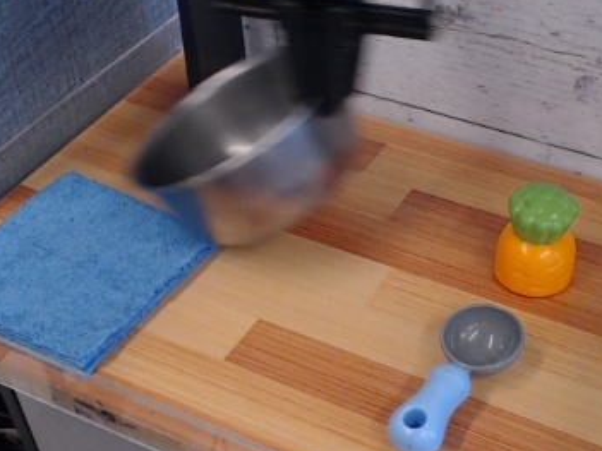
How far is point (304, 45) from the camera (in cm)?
46.6
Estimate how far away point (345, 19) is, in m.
0.45
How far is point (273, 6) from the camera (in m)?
0.47
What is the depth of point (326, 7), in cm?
46.0
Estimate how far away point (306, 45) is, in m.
0.47
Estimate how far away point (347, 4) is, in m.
0.45
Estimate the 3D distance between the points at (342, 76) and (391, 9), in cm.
3.6
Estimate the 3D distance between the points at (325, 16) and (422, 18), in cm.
4.3
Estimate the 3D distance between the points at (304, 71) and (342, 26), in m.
0.03
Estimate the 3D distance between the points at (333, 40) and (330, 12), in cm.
1.2
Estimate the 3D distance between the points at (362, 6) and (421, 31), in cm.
2.8
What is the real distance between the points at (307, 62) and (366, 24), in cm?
3.3
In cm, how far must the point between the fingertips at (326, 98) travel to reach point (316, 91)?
0.6
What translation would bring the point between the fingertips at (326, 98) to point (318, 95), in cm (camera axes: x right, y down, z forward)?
-0.4, -0.2, 0.4
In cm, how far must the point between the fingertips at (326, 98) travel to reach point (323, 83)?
1.1
